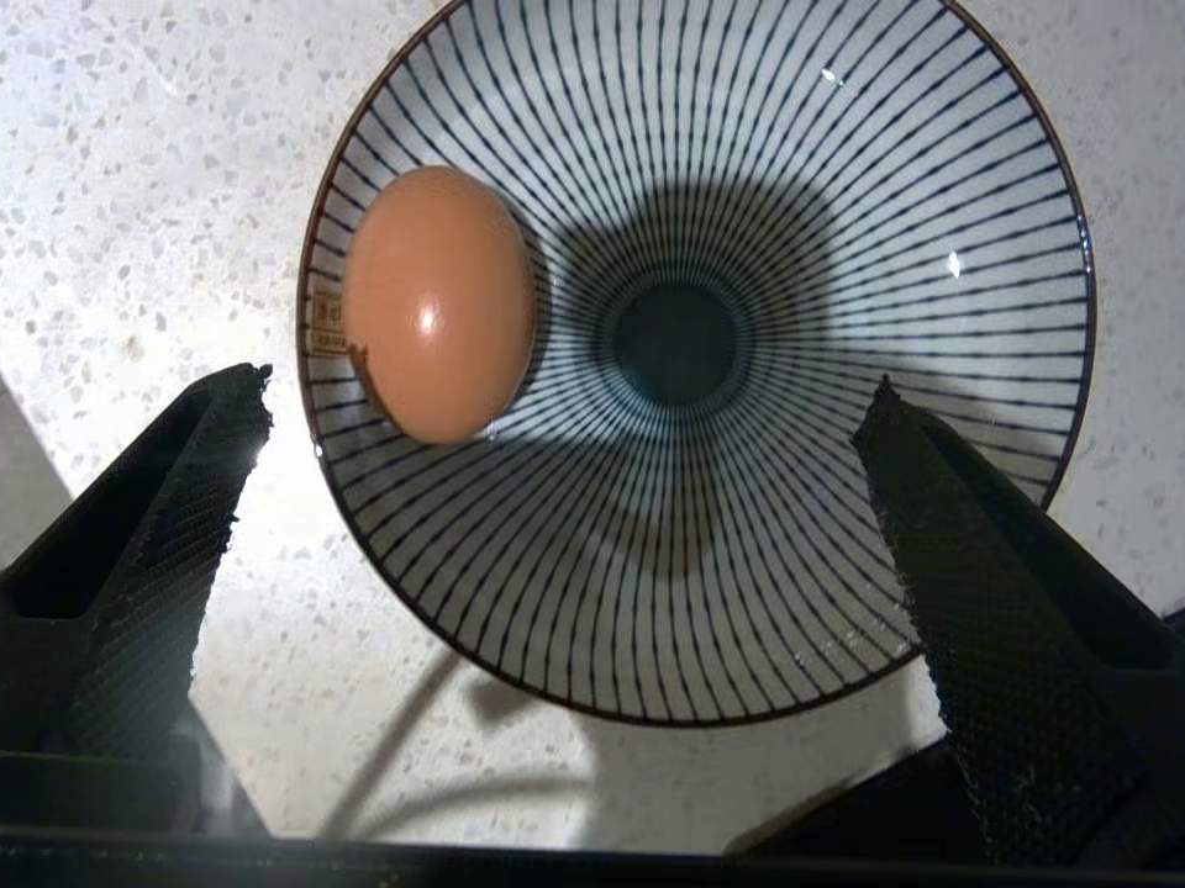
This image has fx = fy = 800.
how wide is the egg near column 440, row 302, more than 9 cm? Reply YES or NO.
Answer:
NO
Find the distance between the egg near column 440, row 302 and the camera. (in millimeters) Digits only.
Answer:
144
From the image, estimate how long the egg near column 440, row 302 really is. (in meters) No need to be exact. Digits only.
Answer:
0.05
